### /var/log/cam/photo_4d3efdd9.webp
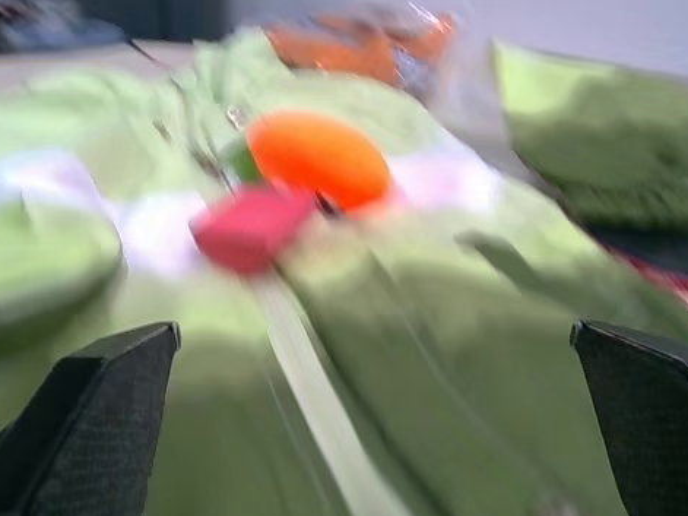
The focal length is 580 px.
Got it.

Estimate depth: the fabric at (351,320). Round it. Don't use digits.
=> Twenty-four centimetres
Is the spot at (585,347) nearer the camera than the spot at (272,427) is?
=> Yes
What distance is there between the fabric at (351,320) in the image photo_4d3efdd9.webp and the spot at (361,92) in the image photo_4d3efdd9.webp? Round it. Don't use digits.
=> Thirty-two centimetres
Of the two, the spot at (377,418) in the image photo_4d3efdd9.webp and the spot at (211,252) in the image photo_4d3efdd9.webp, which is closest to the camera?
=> The spot at (377,418) in the image photo_4d3efdd9.webp
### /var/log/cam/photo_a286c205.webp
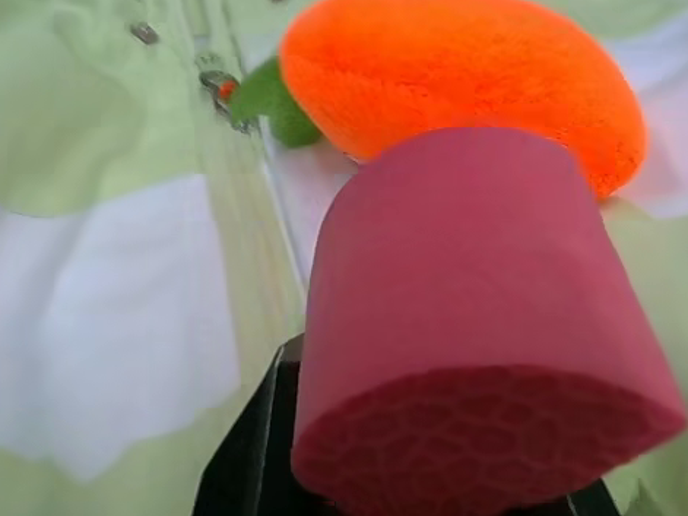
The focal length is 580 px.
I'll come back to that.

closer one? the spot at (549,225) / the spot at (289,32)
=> The spot at (549,225)
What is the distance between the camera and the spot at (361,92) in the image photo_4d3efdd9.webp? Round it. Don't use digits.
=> Fifty-two centimetres
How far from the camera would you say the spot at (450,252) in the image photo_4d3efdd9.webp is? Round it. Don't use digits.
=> Thirty centimetres
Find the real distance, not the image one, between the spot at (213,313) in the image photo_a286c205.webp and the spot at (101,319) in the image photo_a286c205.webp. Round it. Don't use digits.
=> Three centimetres
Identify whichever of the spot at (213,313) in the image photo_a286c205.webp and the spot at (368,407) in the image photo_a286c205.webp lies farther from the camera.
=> The spot at (213,313) in the image photo_a286c205.webp
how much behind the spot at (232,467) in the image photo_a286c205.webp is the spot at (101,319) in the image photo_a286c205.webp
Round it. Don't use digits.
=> Eight centimetres
